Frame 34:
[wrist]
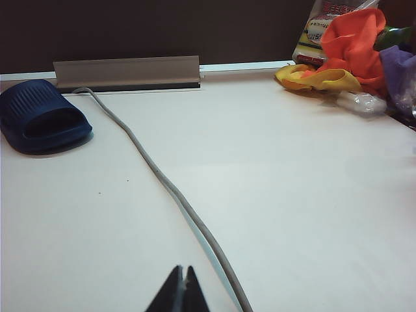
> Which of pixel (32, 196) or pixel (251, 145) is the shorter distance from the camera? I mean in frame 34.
pixel (32, 196)
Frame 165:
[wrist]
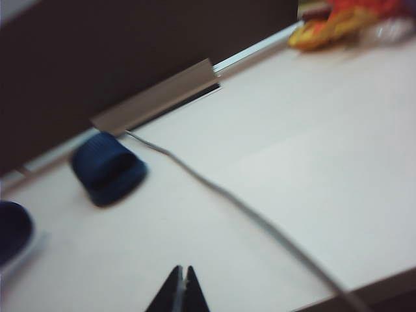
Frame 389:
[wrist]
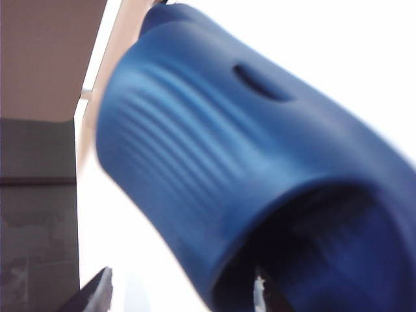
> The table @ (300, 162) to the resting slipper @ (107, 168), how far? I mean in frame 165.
It comes to 33.3 cm.
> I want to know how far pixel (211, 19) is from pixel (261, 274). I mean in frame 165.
I'd say 66.3 cm.
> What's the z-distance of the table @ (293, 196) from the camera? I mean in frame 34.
It's about 34.8 cm away.
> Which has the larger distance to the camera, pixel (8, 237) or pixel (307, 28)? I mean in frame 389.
Pixel (8, 237).
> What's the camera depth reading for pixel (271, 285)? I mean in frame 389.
It's about 8.7 cm away.
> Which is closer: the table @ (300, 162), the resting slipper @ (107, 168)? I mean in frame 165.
Going with the table.
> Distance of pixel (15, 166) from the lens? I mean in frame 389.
Roughly 254.9 cm from the viewpoint.
